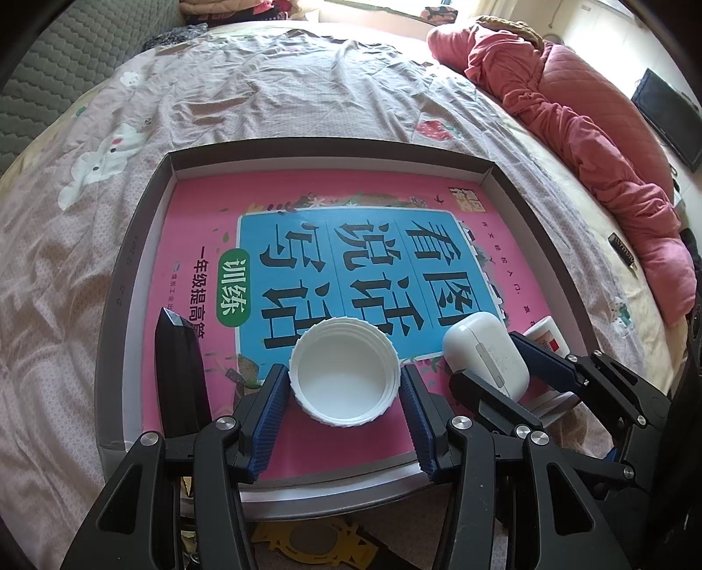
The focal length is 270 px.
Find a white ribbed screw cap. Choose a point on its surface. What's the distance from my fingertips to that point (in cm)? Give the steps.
Where the fingertips would meet: at (345, 371), depth ≈ 13.1 cm
White ribbed screw cap: at (344, 373), depth ≈ 11.9 cm
Forward = object depth - fingertip depth = 11.9 - 13.1 = -1.2 cm
Right of the fingertips ≈ -0.1 cm
Down from the fingertips ≈ -0.2 cm
Total distance = √(forward² + right² + down²) = √((-1.2)² + (-0.1)² + (-0.2)²) = 1.2 cm
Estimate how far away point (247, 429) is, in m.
0.074
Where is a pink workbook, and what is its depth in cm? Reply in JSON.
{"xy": [306, 211], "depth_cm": 18.0}
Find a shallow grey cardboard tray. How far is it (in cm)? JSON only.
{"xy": [144, 228], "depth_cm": 13.3}
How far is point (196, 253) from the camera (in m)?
0.150
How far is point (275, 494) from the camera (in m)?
0.098
